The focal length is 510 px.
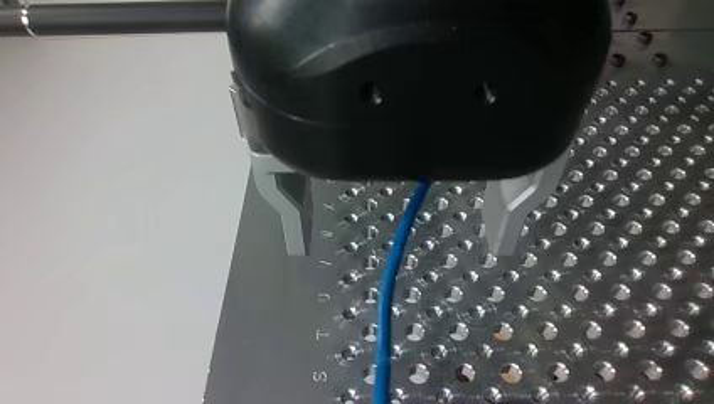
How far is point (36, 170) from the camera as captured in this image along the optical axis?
1.194ft

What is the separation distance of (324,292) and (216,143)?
0.18m

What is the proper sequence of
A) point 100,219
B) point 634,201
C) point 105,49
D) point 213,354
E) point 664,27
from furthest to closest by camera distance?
point 105,49, point 664,27, point 100,219, point 634,201, point 213,354

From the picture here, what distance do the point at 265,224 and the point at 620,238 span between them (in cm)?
18.9

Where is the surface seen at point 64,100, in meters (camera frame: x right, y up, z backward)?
(-0.245, 0.097, -0.422)

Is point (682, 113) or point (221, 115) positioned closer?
point (682, 113)

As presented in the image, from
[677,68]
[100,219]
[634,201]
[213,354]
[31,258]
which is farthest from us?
[677,68]

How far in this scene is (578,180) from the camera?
0.977 feet

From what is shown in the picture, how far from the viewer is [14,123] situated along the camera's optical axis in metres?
0.40

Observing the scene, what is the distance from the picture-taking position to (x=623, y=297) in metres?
0.25

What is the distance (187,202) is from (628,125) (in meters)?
0.29

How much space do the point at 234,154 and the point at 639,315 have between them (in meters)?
0.27

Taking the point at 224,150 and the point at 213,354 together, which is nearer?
the point at 213,354

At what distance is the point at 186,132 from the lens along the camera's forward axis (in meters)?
0.39

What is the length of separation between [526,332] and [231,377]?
0.439 ft

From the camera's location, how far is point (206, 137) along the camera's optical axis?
0.38 metres

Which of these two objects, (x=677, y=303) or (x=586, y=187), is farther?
(x=586, y=187)

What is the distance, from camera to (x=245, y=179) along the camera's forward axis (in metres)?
0.35

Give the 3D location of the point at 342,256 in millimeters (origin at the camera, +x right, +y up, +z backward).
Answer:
(-10, -20, -265)

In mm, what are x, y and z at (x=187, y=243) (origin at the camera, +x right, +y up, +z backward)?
(-107, -15, -313)

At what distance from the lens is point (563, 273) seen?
256 mm

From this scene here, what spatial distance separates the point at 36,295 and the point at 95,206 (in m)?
0.07

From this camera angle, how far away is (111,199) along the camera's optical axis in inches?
13.48
